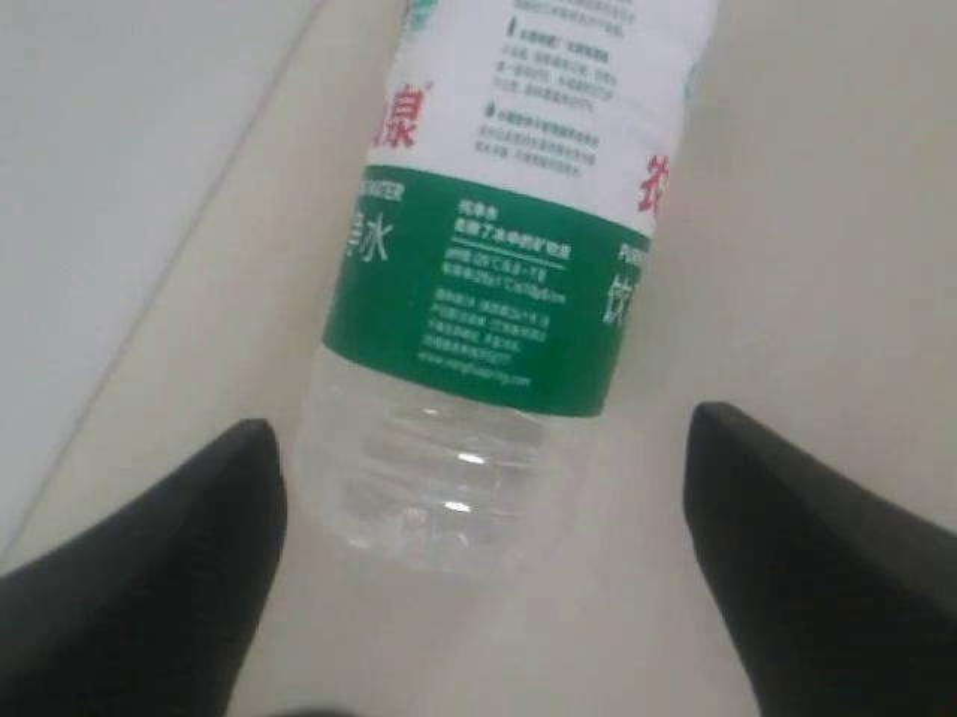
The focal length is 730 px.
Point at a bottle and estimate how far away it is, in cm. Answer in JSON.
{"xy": [494, 286], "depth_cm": 12.5}
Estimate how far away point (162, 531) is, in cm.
8.5
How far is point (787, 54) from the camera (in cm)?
17.7
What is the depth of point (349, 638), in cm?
21.4
